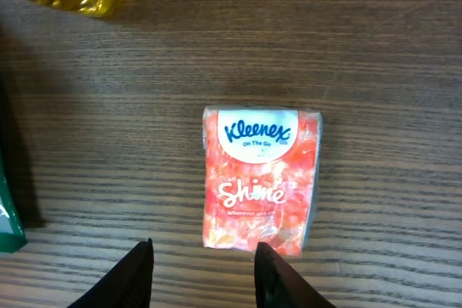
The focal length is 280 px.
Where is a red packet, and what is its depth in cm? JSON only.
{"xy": [262, 139], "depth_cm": 12.9}
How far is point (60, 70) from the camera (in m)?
0.17
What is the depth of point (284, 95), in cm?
14.8
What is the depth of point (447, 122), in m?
0.14
